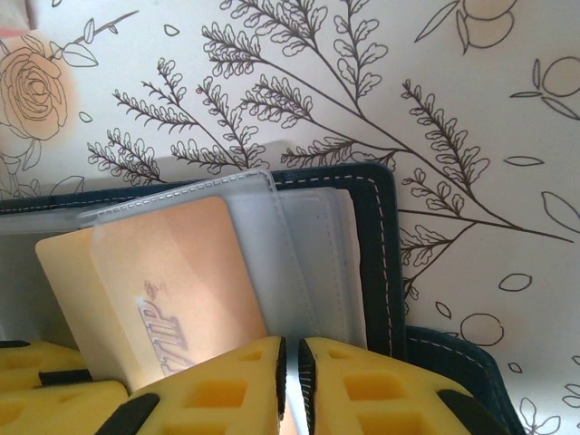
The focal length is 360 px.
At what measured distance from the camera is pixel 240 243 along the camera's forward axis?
0.084 metres

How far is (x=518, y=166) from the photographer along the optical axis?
7.0 centimetres

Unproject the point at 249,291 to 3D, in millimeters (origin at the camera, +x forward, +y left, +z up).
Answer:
(87, 11, -18)

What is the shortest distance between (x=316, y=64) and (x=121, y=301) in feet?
0.252

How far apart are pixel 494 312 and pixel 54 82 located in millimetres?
131

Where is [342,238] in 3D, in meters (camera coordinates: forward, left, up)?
(0.077, -0.011, -0.005)

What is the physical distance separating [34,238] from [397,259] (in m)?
0.103

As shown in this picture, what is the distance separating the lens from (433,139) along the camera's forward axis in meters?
0.073

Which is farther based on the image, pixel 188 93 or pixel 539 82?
pixel 188 93

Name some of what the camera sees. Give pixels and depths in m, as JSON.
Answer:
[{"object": "cards", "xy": [173, 290], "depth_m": 0.090}]

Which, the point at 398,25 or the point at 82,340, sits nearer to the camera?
the point at 398,25

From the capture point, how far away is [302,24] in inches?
2.96

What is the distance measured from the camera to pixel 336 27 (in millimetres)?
73

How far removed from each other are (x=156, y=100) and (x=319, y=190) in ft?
0.167

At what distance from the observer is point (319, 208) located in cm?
7.6

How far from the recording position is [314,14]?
0.074 meters

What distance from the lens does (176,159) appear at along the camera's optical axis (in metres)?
0.095
